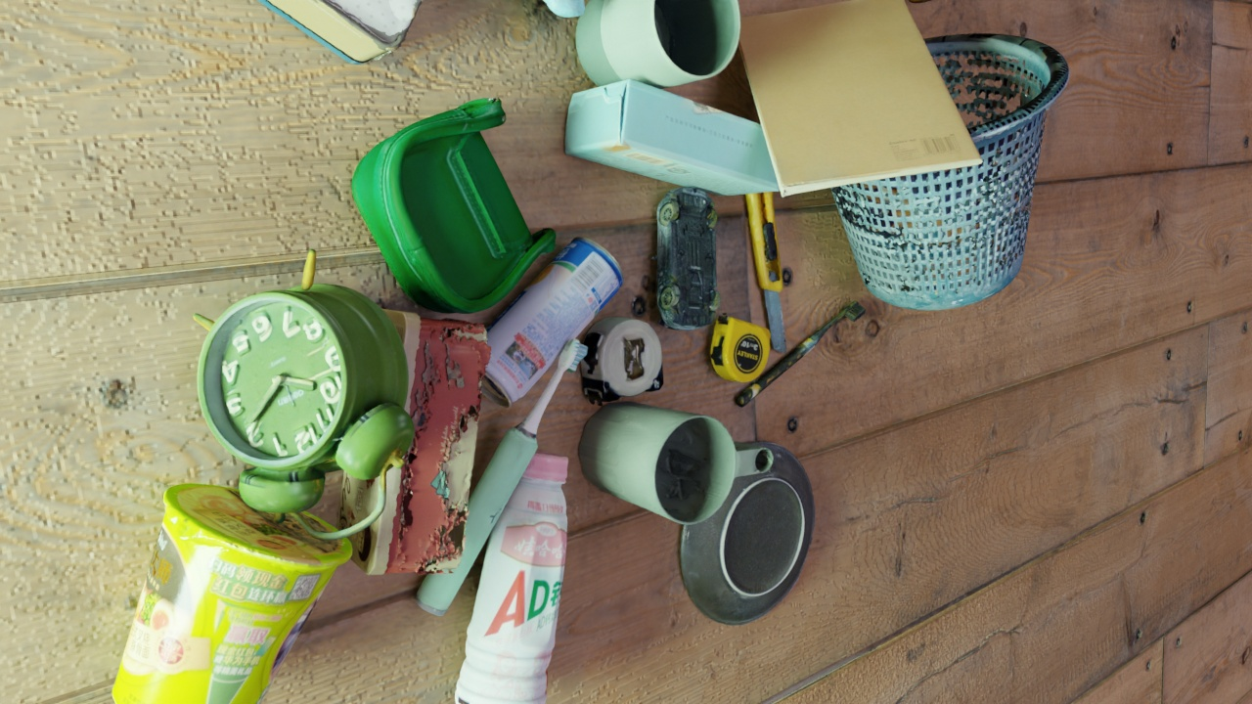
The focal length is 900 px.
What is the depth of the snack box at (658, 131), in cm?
71.7
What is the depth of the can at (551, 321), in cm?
67.0
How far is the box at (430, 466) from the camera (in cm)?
60.1
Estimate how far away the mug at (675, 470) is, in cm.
72.6
